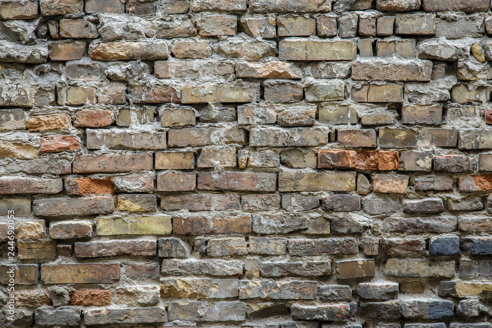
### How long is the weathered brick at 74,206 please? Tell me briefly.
I'd put the weathered brick at 74,206 at 0.26 meters.

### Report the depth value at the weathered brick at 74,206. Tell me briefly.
The depth is 1.28 meters.

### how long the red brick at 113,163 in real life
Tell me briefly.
I'd guess 0.25 meters.

